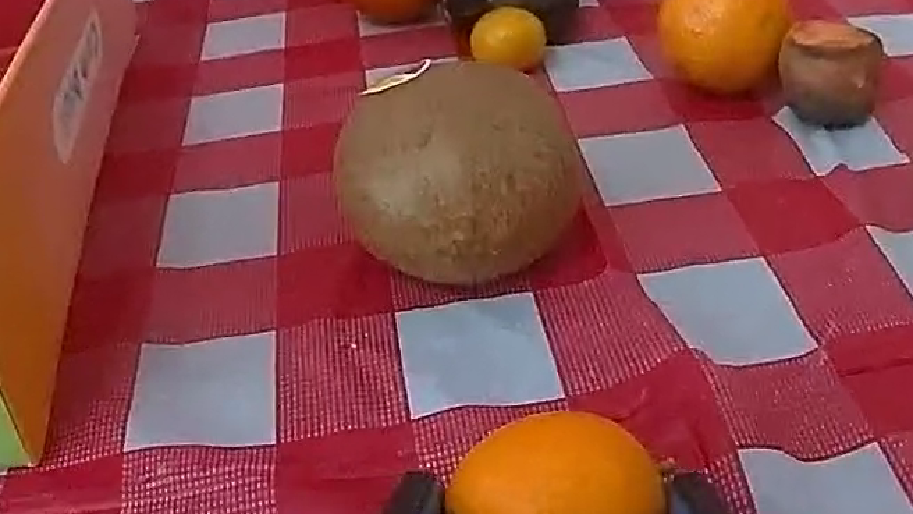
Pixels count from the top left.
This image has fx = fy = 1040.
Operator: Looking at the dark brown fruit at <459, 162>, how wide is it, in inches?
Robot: 2.0 in.
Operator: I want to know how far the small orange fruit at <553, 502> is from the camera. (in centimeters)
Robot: 13.5 cm.
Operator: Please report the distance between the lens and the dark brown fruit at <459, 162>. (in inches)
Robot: 8.2 in.
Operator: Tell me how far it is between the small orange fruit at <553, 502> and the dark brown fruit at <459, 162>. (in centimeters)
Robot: 9.0 cm.
